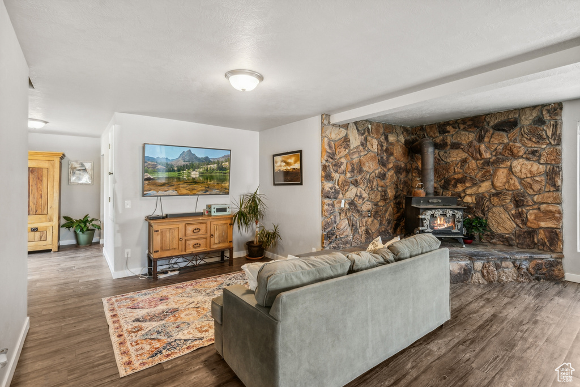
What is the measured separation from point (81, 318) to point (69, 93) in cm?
255

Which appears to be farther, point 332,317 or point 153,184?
point 153,184

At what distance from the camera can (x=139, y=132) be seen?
4.40 meters

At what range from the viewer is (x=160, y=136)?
4590mm

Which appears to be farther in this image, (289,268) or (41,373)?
(41,373)

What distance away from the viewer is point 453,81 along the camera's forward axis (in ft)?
9.80

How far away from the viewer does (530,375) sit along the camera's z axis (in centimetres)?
201

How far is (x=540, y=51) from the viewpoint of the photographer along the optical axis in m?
2.36

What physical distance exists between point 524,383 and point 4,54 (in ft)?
13.3

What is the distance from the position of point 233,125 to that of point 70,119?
103 inches

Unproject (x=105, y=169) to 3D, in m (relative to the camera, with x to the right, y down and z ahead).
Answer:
(-3.53, -0.46, 5.44)

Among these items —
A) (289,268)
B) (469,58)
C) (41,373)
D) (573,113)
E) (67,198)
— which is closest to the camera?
(289,268)

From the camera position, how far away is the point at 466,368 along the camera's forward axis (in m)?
2.10

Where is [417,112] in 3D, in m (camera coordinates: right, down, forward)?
(2.01, -1.28, 4.48)

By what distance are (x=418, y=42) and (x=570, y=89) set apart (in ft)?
8.74

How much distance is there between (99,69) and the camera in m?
2.68

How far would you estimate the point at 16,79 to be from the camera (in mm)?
2162

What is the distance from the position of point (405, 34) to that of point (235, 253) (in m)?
4.51

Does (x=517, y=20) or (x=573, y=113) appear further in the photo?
(x=573, y=113)

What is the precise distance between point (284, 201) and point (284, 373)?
3.70 metres

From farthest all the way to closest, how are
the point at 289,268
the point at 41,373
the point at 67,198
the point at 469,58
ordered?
the point at 67,198, the point at 469,58, the point at 41,373, the point at 289,268

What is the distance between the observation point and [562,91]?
11.5 feet

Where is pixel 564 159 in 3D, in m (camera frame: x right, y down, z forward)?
(3.83, -0.47, 3.96)
